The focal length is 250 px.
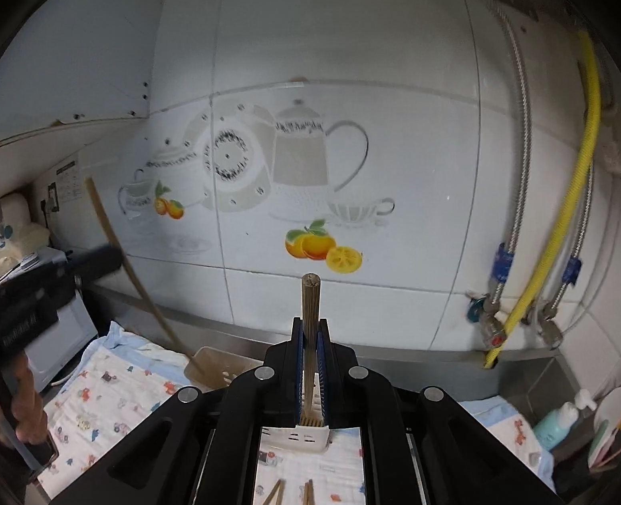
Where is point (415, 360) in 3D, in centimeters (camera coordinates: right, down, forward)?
(16.4, 16.5, 33.0)

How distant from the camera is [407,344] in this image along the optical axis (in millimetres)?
346

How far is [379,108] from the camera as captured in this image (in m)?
0.23

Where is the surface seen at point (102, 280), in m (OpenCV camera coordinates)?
(-0.536, 0.063, 0.463)

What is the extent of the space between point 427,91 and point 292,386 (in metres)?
0.30

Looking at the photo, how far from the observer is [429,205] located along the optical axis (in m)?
0.26

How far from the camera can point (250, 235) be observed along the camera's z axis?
325 millimetres

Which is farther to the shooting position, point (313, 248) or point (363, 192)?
point (313, 248)

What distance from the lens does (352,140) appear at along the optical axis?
25.2 cm

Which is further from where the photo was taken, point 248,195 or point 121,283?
point 121,283

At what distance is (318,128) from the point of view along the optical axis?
0.25 metres

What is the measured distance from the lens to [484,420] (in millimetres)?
280

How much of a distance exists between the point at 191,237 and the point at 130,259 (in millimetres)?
194

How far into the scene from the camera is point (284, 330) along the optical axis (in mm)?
381

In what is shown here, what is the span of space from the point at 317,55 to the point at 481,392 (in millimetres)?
597

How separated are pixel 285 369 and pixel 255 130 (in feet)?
0.90

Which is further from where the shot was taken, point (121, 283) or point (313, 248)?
point (121, 283)
